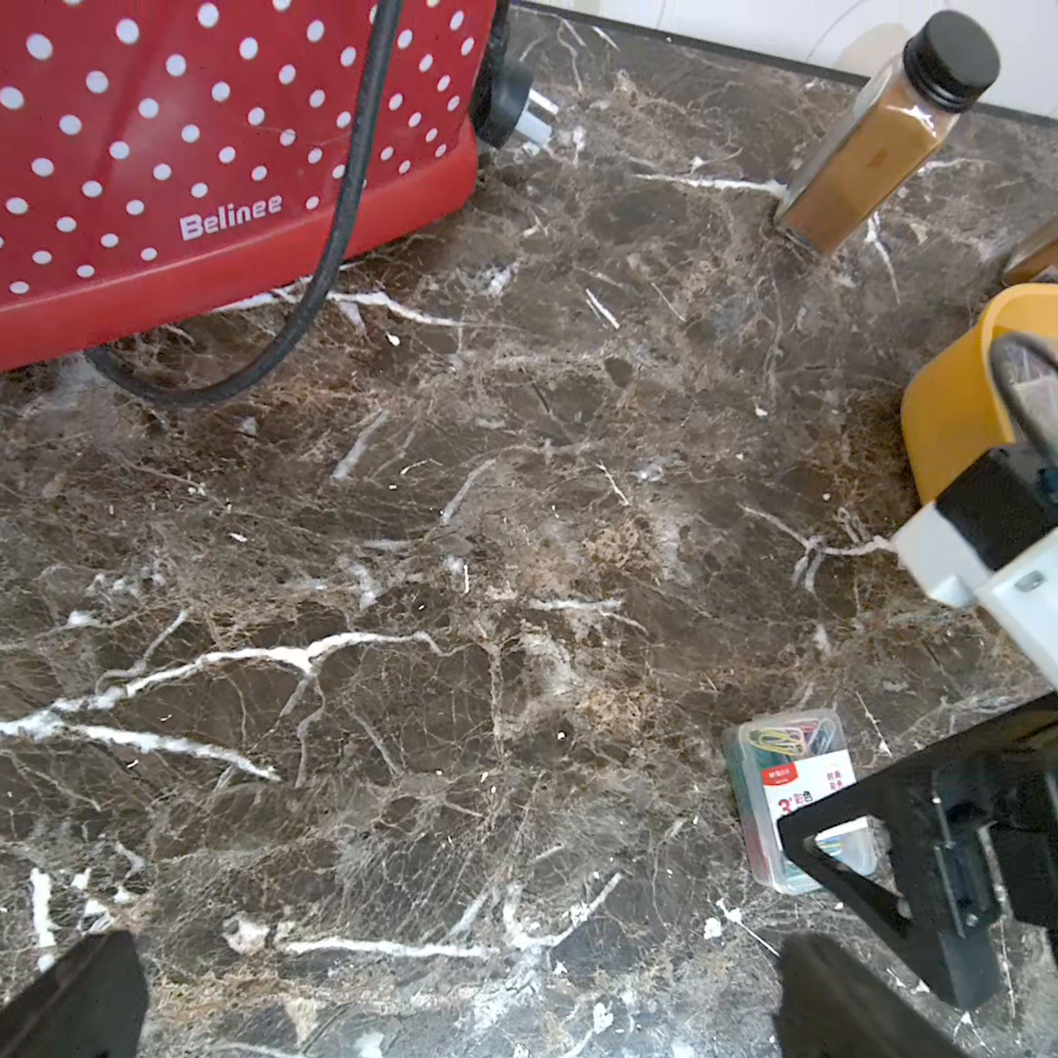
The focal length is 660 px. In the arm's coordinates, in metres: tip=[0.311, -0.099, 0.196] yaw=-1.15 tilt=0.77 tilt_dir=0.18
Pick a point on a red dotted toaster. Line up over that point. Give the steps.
Red dotted toaster: at (60, 169)
Going straight down, the gripper lands at: (357, 851)
Gap right in the image ≈ -0.108 m
Gap up in the image ≈ 0.204 m
Image right, in the arm's axes = (cos(yaw), sin(yaw)) = (cos(-1.15), sin(-1.15)) = (0.408, -0.913)
Image up, in the arm's axes = (-sin(yaw), cos(yaw)) = (0.913, 0.408)
Move = gap right × image right + gap up × image up = -0.108 × (0.408, -0.913) + 0.204 × (0.913, 0.408) = (0.142, 0.182) m
Target = tip + move = (0.311, -0.099) + (0.142, 0.182) = (0.453, 0.083) m
Length of the move = √(0.142² + 0.182²) = 0.231 m
Lined up before moving (within 0.02 m)? 0.231 ≥ 0.02, so no
